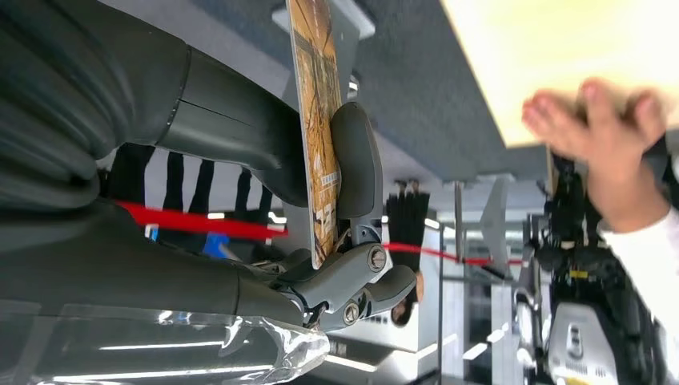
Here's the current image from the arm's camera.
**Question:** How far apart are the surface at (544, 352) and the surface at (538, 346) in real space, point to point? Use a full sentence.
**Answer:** The Euclidean distance from the surface at (544, 352) to the surface at (538, 346) measures 0.05 m.

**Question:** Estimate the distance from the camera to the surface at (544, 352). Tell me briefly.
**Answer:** The surface at (544, 352) is at a depth of 1.51 m.

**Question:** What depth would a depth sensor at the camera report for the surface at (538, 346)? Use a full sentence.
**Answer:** In camera coordinates, the surface at (538, 346) has a depth of 1.56 m.

